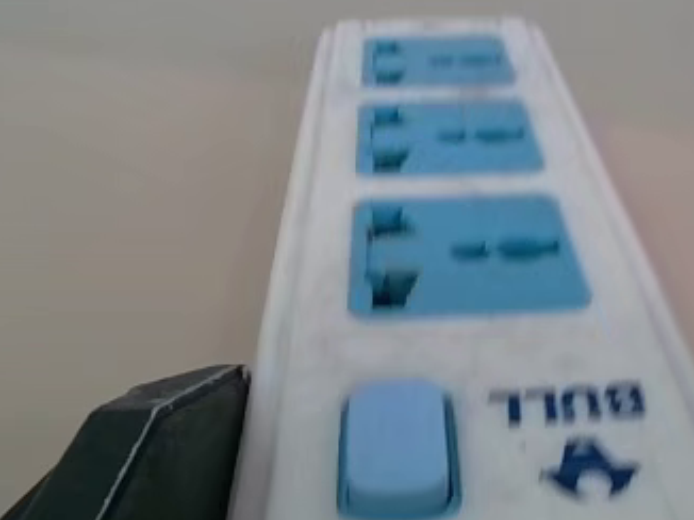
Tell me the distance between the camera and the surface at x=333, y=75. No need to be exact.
Relative to the camera, the surface at x=333, y=75 sits at a depth of 194 mm.
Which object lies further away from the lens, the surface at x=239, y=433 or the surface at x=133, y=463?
Of the surface at x=239, y=433 and the surface at x=133, y=463, the more distant from the viewpoint is the surface at x=239, y=433.
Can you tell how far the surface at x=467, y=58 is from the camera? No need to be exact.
The estimated depth of the surface at x=467, y=58 from the camera is 199 mm.
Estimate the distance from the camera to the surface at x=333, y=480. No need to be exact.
Relative to the camera, the surface at x=333, y=480 sits at a depth of 89 mm.
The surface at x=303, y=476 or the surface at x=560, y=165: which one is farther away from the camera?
In this photo, of the surface at x=303, y=476 and the surface at x=560, y=165, the more distant one is the surface at x=560, y=165.
